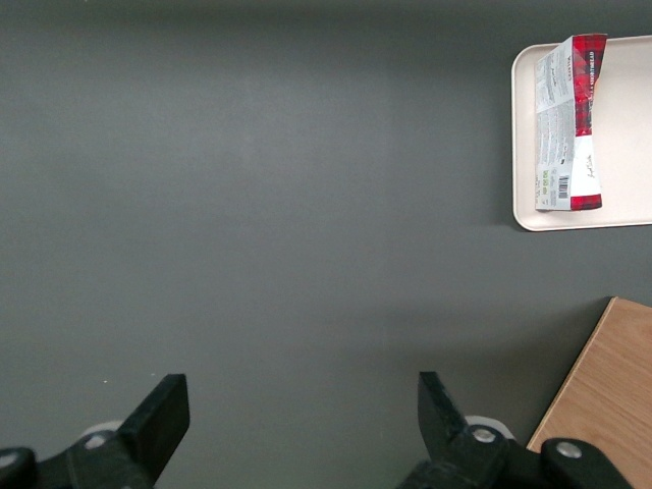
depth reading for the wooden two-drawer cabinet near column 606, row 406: 525 millimeters.
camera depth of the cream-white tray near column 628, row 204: 586 millimeters.
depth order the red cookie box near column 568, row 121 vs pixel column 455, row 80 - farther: Pixel column 455, row 80.
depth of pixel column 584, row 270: 602 millimeters.
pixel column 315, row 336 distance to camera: 634 millimeters.
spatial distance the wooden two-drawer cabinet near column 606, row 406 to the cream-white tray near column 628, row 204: 295 millimeters.
